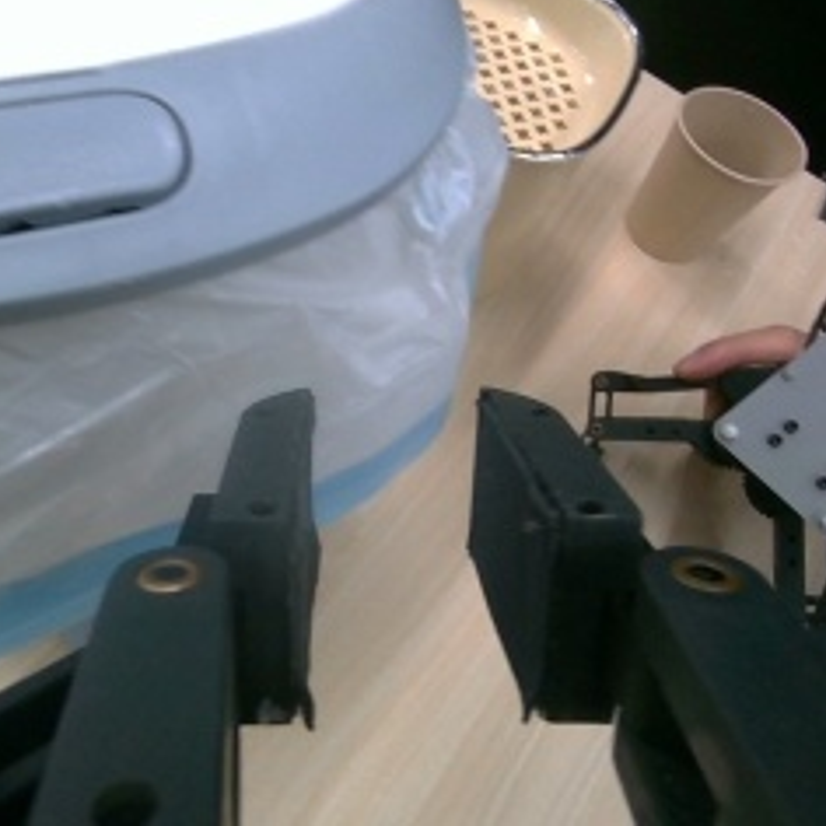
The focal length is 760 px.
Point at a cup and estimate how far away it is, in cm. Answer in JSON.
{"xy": [701, 187], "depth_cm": 41.4}
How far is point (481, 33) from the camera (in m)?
0.382
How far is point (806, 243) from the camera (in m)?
0.497
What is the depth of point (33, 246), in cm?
11.2
